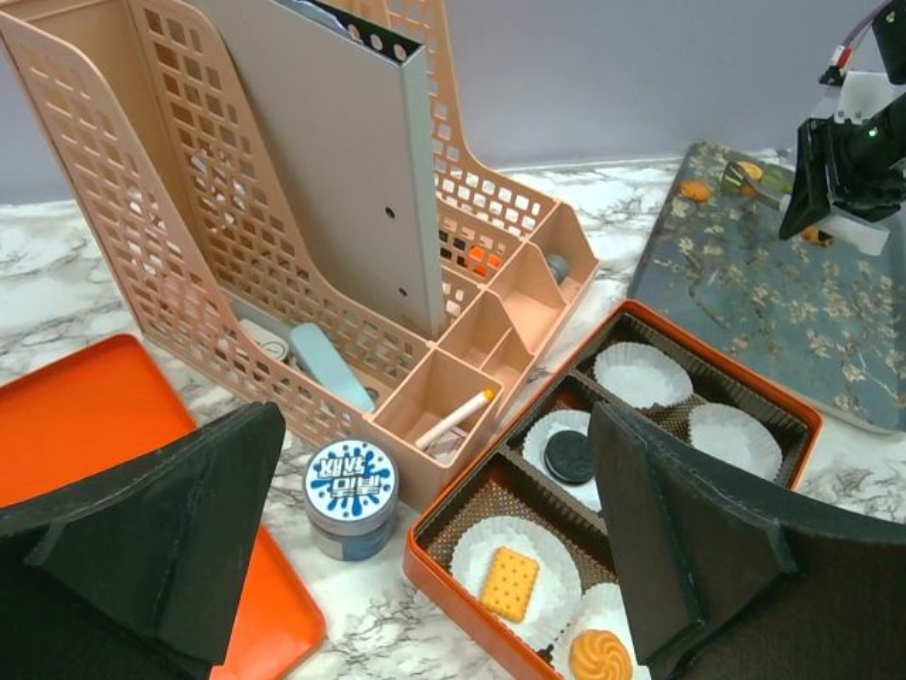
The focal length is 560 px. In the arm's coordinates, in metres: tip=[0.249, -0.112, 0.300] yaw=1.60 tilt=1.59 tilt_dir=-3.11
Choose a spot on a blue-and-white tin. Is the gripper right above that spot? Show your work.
Blue-and-white tin: pixel (351, 489)
Spot straight below the gripper: (390, 661)
Error right in the image ~ -0.034 m
Error up in the image ~ 0.088 m
Image right, in the arm's axes = (cos(yaw), sin(yaw)) = (cos(1.60), sin(1.60)) = (-0.029, 1.000)
Image up, in the arm's axes = (-sin(yaw), cos(yaw)) = (-1.000, -0.029)
Move = error right * image right + error up * image up = -0.034 * (-0.029, 1.000) + 0.088 * (-1.000, -0.029) = (-0.087, -0.037) m
Goal = tip + move = (0.249, -0.112) + (-0.087, -0.037) = (0.162, -0.149) m
Distance to move = sqrt((-0.087)**2 + (-0.037)**2) = 0.095 m
Lined up (within 0.02 m)? 0.095 >= 0.02, so no
